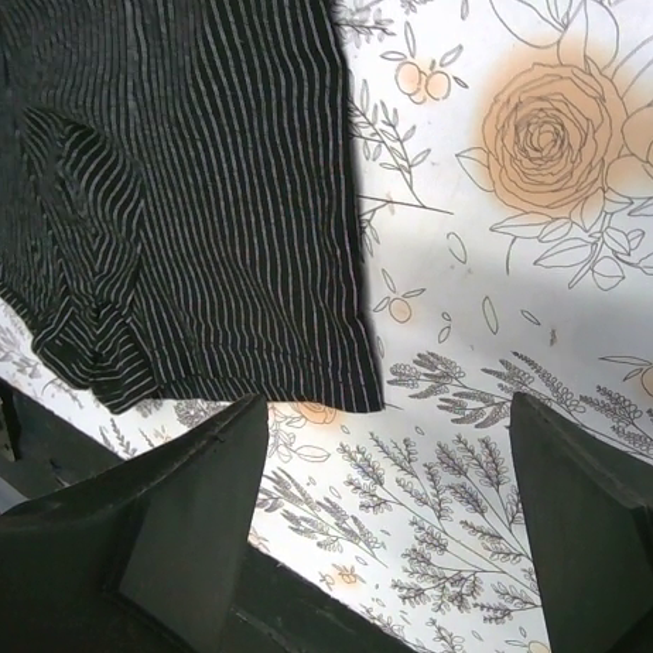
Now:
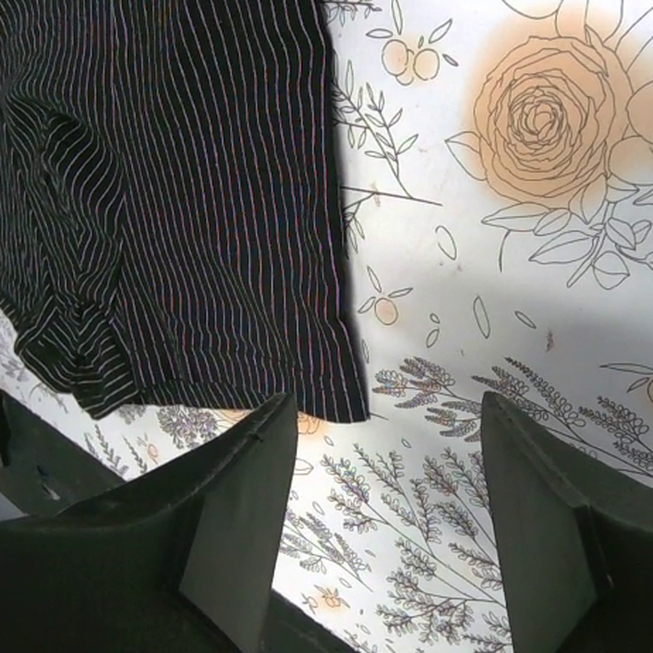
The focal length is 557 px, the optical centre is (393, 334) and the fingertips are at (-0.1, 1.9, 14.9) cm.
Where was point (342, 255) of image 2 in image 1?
[359, 258]
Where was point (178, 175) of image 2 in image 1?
[197, 183]
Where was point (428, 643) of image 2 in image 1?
[441, 613]
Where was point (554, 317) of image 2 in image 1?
[557, 315]
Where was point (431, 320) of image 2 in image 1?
[443, 318]
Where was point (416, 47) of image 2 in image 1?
[428, 69]
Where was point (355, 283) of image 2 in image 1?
[371, 284]
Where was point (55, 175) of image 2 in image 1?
[72, 181]
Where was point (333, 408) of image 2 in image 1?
[350, 399]
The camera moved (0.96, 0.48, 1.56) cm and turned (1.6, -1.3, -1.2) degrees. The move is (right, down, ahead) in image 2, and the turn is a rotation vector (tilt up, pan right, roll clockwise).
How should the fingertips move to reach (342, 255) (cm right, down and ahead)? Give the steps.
In image 1: (359, 258)
Lens distortion: small
With the camera's turn undone = (359, 258) rotated by (-1.6, 1.3, 1.2) degrees = (373, 273)
Parallax in x = 373 - 342 = 31 px
Pixels from centre = 373 - 393 = -20 px
Depth = (focal length * move right - pixels from centre * move ahead) / parallax = (557 * 0.96 - (-20) * 1.56) / 31 = (534.72 - (-31.2)) / 31 = 565.92 / 31 = 18.3 cm
Right of the camera = (x - centre x) * depth / focal length = (342 - 393) * 18.3 / 557 = -1.7 cm
Down from the camera = (y - centre y) * depth / focal length = (255 - 334) * 18.3 / 557 = -2.6 cm
Offset = (right, down, depth) - fingertips = (-1.7, -2.6, 18.3) - (-0.1, 1.9, 14.9) = (-1.6, -4.5, 3.4) cm
If I closed now, would that point be between the fingertips? no
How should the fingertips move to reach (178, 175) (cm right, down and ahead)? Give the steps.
In image 1: (197, 183)
Lens distortion: small
With the camera's turn undone = (197, 183) rotated by (-1.6, 1.3, 1.2) degrees = (215, 197)
Parallax in x = 215 - 178 = 37 px
Pixels from centre = 215 - 393 = -178 px
Depth = (focal length * move right - pixels from centre * move ahead) / parallax = (557 * 0.96 - (-178) * 1.56) / 37 = (534.72 - (-277.68)) / 37 = 812.4 / 37 = 22.0 cm
Right of the camera = (x - centre x) * depth / focal length = (178 - 393) * 22.0 / 557 = -8.5 cm
Down from the camera = (y - centre y) * depth / focal length = (175 - 334) * 22.0 / 557 = -6.3 cm
Offset = (right, down, depth) - fingertips = (-8.5, -6.3, 22.0) - (-0.1, 1.9, 14.9) = (-8.4, -8.2, 7.1) cm
If I closed now, would that point be between the fingertips? no
